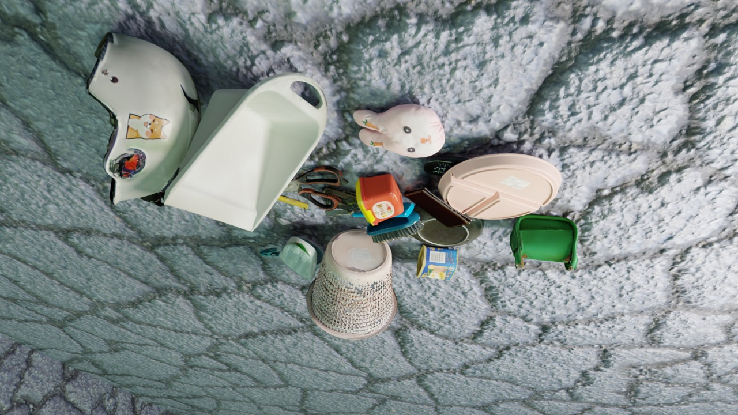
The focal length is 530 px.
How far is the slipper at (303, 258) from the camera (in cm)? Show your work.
Edges: (278, 253), (314, 276)
Physical size across the line of sight ~ 10.4 cm
Size in pixels = sqrt((314 - 278)**2 + (276 - 253)**2) = 43 px
Distance = focal length * physical size / size in pixels = 530 * 10.4 / 43 = 128.2 cm
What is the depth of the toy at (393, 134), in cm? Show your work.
Edges: (359, 137), (443, 128)
Physical size across the line of sight ~ 14.9 cm
Size in pixels = sqrt((443 - 359)**2 + (137 - 128)**2) = 84 px
Distance = focal length * physical size / size in pixels = 530 * 14.9 / 84 = 94.0 cm
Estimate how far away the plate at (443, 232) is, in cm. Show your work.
Edges: (414, 210), (483, 223)
Physical size across the line of sight ~ 15.6 cm
Size in pixels = sqrt((483 - 414)**2 + (223 - 210)**2) = 70 px
Distance = focal length * physical size / size in pixels = 530 * 15.6 / 70 = 118.1 cm
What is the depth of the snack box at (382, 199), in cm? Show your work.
Edges: (361, 176), (381, 222)
Physical size across the line of sight ~ 10.0 cm
Size in pixels = sqrt((381 - 361)**2 + (222 - 176)**2) = 50 px
Distance = focal length * physical size / size in pixels = 530 * 10.0 / 50 = 106.0 cm
